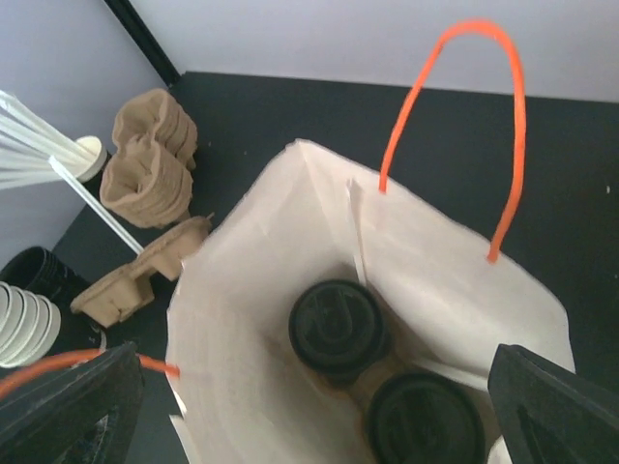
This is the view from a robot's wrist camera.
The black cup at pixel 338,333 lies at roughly 32.9 centimetres from the camera.
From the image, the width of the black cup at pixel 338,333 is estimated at 8.3 centimetres.
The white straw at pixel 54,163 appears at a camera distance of 57.7 centimetres.
